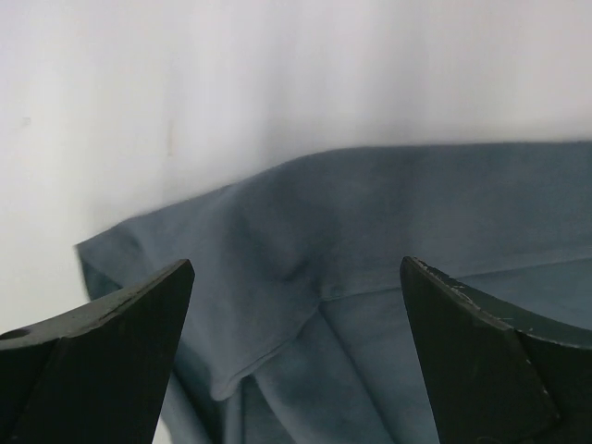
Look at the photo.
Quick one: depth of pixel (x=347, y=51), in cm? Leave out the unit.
20.7

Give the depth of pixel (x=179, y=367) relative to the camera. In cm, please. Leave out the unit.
22.7

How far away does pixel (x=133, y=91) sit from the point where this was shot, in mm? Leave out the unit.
256

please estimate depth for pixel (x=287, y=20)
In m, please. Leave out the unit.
0.219

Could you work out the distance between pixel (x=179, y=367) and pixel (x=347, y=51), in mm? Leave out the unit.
217

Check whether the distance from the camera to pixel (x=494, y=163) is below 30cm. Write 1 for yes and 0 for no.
1

